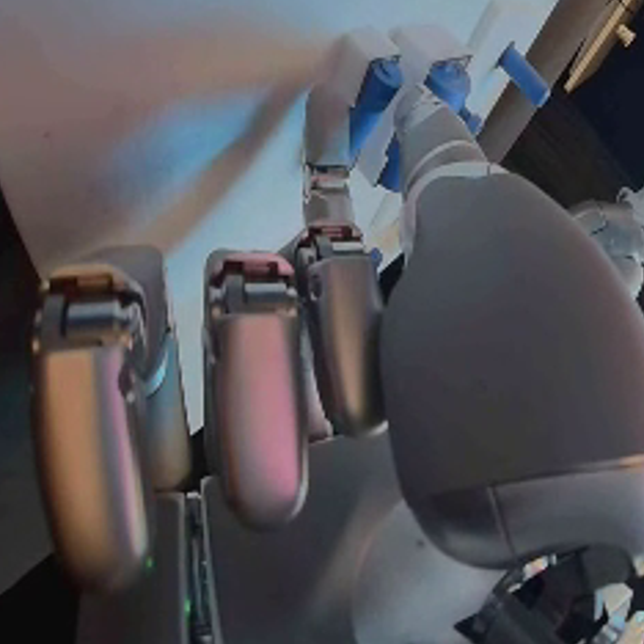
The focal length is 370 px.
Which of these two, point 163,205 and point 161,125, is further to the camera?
point 163,205

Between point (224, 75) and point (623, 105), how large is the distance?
8.733 feet

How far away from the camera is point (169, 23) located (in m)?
0.07

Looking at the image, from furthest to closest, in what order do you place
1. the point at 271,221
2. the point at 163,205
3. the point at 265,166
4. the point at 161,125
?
the point at 271,221 → the point at 265,166 → the point at 163,205 → the point at 161,125

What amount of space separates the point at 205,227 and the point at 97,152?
0.06 meters

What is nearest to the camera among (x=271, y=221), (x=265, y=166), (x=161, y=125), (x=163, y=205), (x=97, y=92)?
(x=97, y=92)

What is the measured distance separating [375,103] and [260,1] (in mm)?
50

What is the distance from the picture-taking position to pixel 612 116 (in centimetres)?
171.0

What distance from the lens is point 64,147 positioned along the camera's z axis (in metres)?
0.07

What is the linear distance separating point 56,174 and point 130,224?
32 millimetres

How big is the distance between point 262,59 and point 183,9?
31 mm

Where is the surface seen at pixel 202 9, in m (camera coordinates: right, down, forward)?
(-0.031, -0.056, 0.072)

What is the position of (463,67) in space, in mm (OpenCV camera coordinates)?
(63, -91, 140)

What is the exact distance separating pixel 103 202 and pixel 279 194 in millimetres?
81

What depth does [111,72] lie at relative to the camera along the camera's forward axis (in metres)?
0.07

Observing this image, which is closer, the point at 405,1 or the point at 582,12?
the point at 405,1

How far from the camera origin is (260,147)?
12.6 centimetres

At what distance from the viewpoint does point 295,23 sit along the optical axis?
0.305 feet

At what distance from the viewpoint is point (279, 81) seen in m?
0.11

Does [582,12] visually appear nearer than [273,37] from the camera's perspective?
No

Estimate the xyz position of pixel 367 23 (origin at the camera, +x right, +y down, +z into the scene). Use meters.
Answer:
(0.014, -0.084, 0.111)

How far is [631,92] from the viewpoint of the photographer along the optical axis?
158.2cm

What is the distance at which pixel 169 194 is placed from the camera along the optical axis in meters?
0.11
